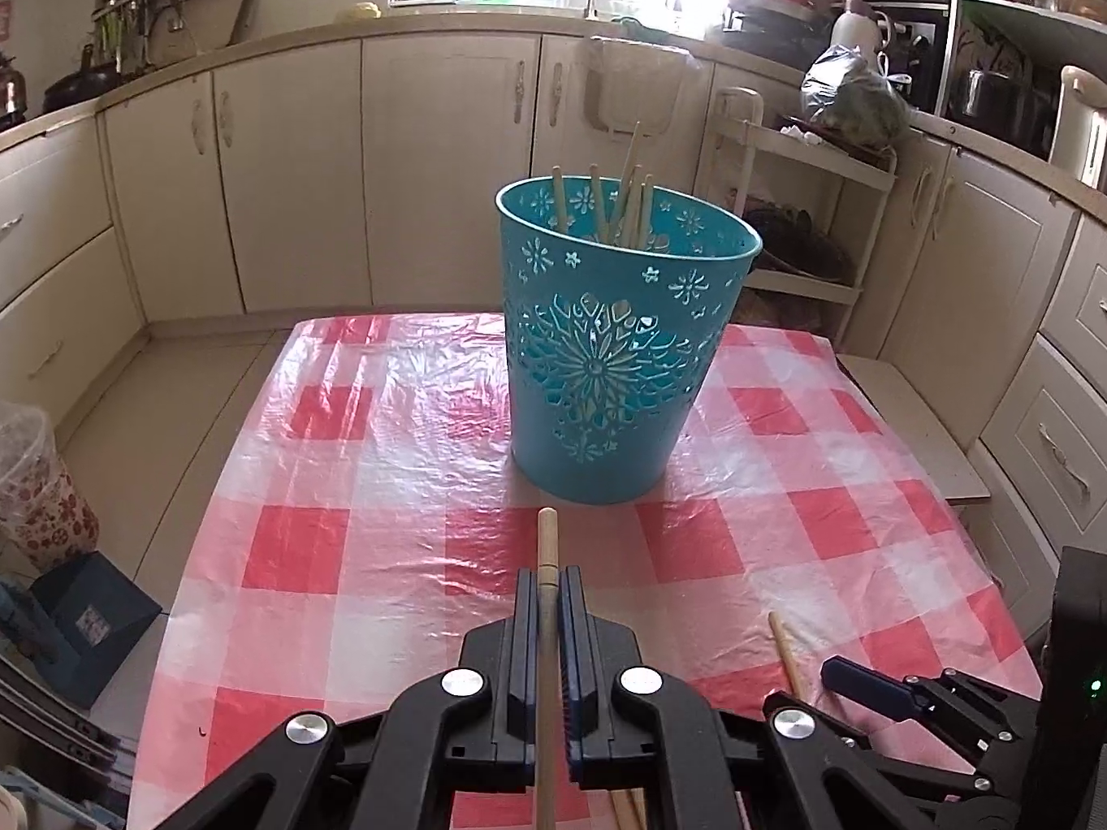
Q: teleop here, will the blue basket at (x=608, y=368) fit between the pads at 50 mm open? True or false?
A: false
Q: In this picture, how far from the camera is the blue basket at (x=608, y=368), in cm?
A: 22 cm
